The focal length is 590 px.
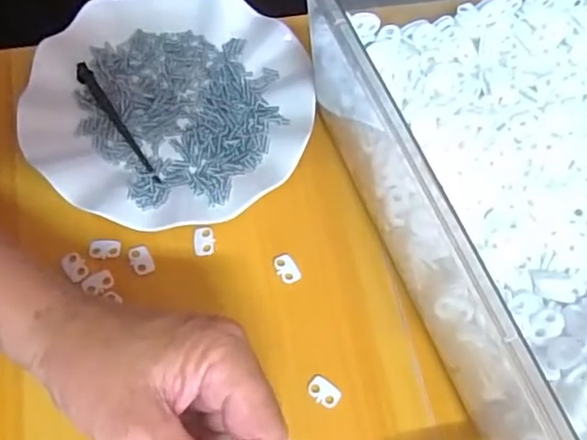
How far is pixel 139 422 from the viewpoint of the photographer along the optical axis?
23.9 cm

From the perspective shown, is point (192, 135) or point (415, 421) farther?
point (192, 135)

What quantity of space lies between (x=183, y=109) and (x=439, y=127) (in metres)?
0.171

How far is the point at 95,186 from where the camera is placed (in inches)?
14.48

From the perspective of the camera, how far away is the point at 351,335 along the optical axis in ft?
1.193

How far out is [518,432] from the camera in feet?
0.901

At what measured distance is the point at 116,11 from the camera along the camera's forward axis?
1.370ft

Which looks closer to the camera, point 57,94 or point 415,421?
point 415,421

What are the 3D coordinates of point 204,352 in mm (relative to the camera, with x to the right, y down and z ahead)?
(-38, 57, 256)

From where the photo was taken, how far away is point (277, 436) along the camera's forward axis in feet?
0.830

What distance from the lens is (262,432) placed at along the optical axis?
25.3 cm

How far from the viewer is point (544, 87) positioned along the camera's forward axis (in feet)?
1.239

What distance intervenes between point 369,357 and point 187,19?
10.41 inches

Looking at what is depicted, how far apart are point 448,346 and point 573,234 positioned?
0.117 m

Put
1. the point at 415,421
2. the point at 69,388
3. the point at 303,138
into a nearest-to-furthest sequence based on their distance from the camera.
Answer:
the point at 69,388 → the point at 415,421 → the point at 303,138

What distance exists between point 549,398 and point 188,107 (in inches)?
11.49

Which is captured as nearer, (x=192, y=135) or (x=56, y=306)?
(x=56, y=306)

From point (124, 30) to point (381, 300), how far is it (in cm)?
25.6

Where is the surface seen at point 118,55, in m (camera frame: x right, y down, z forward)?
(-0.122, -0.114, 0.416)

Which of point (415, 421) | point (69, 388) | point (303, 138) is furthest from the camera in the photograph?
point (303, 138)

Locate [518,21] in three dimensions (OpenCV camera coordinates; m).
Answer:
(0.153, -0.134, 0.401)

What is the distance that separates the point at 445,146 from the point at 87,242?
0.737 ft

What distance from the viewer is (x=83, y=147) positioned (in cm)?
38.7
